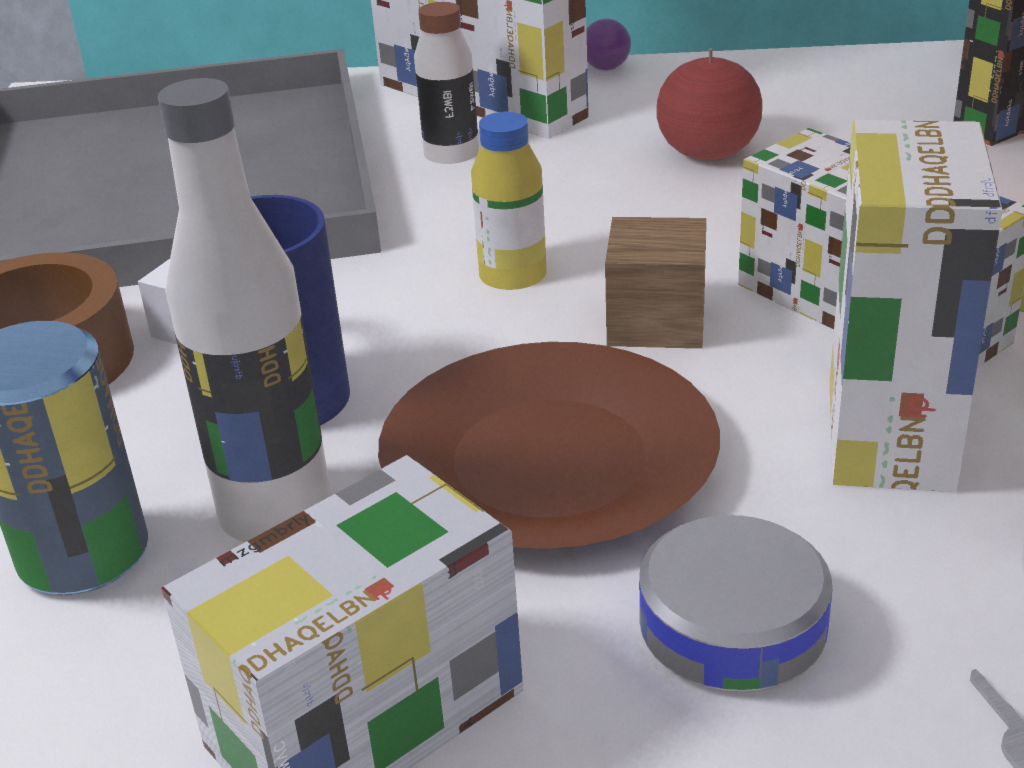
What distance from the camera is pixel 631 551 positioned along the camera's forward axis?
686 millimetres

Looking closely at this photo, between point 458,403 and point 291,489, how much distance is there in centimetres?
12.5

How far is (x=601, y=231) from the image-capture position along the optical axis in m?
0.955

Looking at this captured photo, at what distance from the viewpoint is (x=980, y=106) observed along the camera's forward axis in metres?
1.024

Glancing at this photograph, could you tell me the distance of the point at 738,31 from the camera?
1424 mm

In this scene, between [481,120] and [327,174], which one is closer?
[481,120]

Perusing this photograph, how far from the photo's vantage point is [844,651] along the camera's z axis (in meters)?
0.623

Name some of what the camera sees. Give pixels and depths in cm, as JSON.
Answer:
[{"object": "bottle", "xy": [445, 86], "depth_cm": 102.0}, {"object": "block", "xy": [655, 282], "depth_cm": 80.8}]

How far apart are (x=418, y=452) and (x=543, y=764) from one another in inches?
8.35

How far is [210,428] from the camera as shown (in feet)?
2.199

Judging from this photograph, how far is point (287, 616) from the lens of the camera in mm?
526

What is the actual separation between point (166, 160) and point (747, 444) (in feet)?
1.822

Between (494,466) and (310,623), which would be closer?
(310,623)

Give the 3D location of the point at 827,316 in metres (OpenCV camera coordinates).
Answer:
(0.190, -0.041, 0.837)

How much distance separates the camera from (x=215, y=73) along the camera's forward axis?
3.827 feet

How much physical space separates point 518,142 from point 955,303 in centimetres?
30.7

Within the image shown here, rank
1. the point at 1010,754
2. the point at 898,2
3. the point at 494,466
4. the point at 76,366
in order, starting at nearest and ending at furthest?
the point at 1010,754, the point at 76,366, the point at 494,466, the point at 898,2

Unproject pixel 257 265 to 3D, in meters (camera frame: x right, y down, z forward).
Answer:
(-0.115, -0.053, 0.629)
